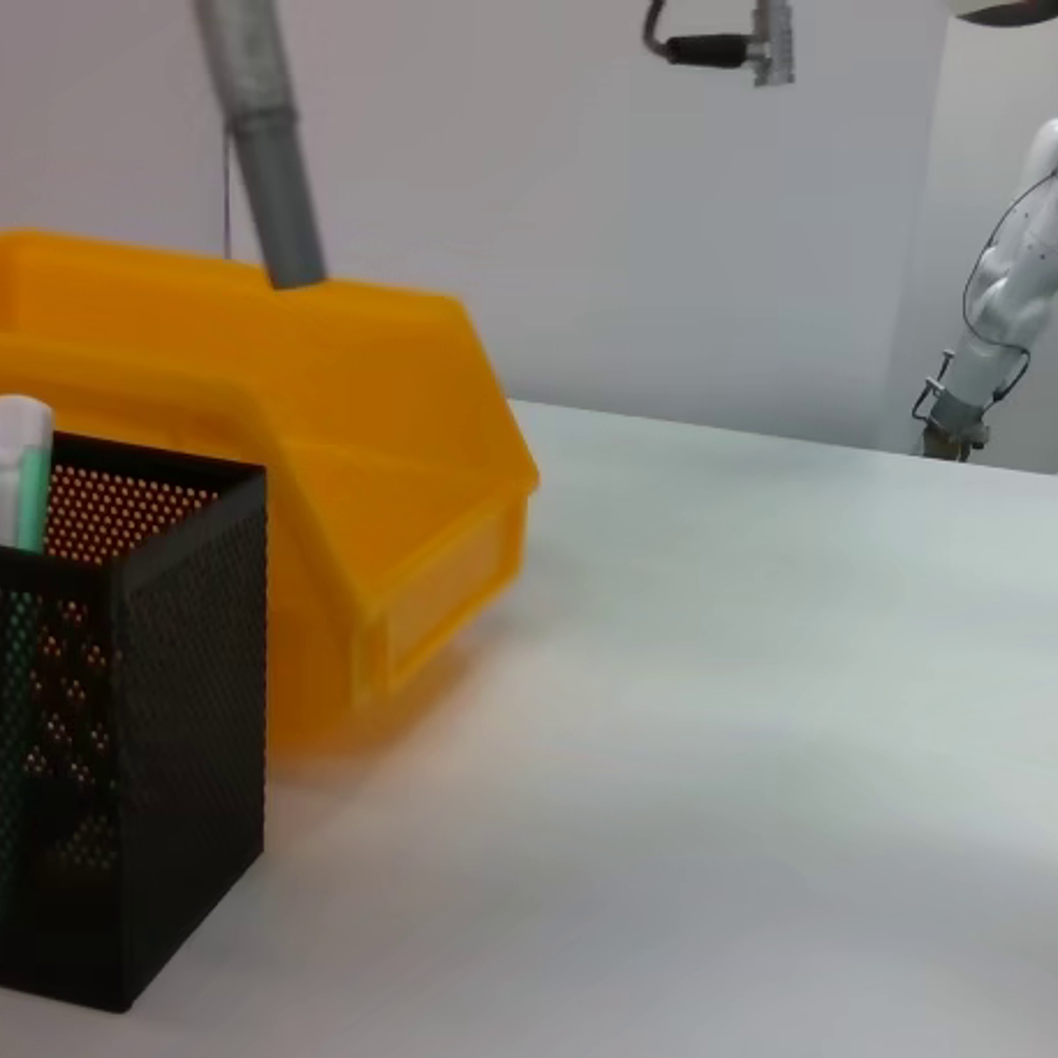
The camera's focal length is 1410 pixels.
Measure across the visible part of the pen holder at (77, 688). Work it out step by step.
Physical size ~ 13.4 cm
Edges: (77, 438), (77, 1001)
Size in the image = 1001 - 438 = 563 px
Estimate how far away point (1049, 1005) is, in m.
0.349
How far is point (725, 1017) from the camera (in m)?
0.334
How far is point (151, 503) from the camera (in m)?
0.351
